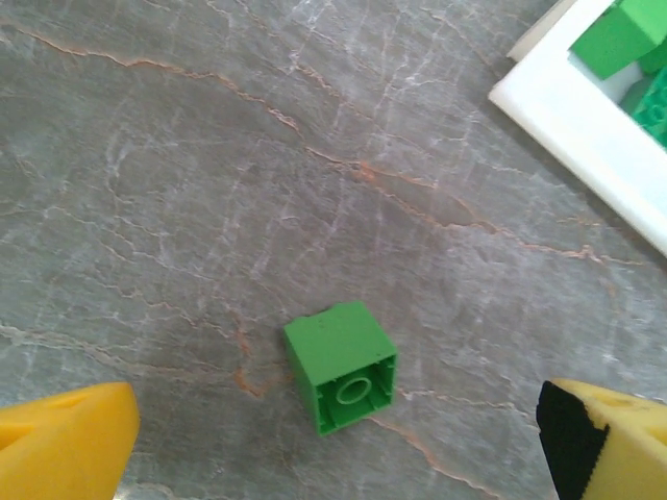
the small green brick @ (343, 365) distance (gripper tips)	5 centimeters
